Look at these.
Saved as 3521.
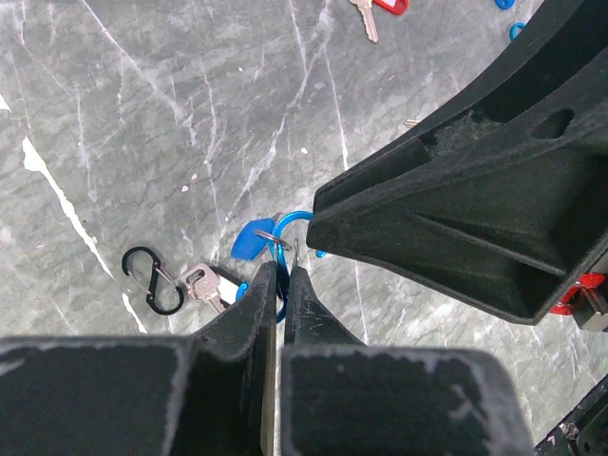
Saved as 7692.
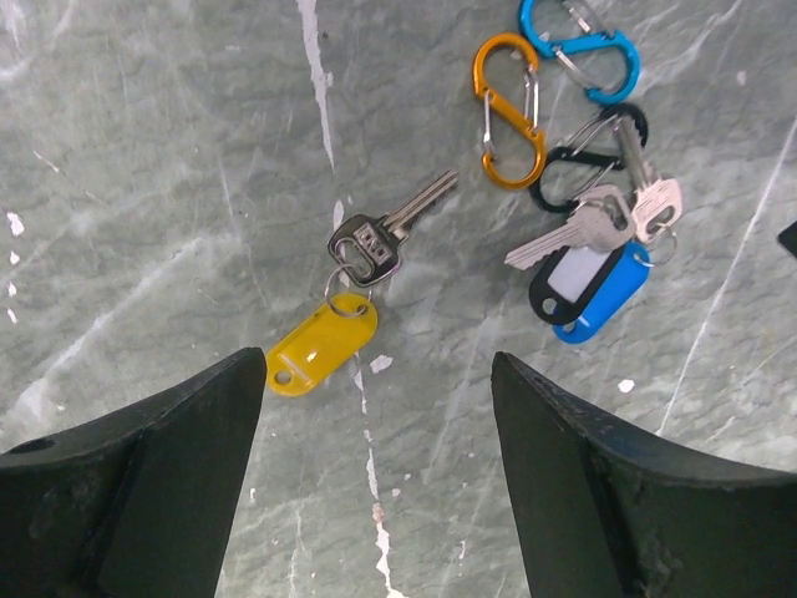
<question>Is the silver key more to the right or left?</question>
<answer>Right</answer>
